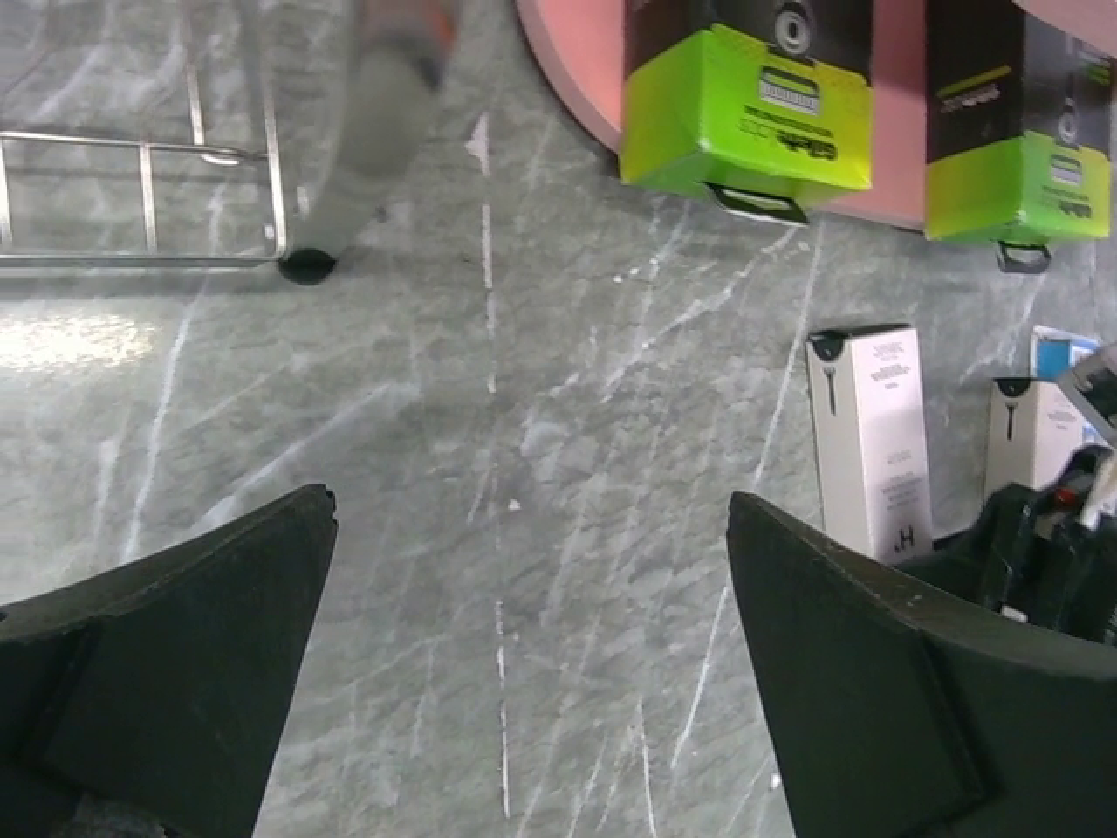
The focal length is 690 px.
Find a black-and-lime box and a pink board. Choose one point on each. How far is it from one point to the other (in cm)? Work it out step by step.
Black-and-lime box: at (746, 91), depth ≈ 26.4 cm
Pink board: at (576, 35), depth ≈ 28.7 cm
Offset in the image plane ≈ 7.4 cm
Depth offset = 28.7 − 26.4 = 2.3 cm
Distance = √(offset in the image plane² + depth offset²) = √(7.4² + 2.3²) = 7.7 cm
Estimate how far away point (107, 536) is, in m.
0.239
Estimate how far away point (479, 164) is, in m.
0.299
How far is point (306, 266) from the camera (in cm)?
26.1
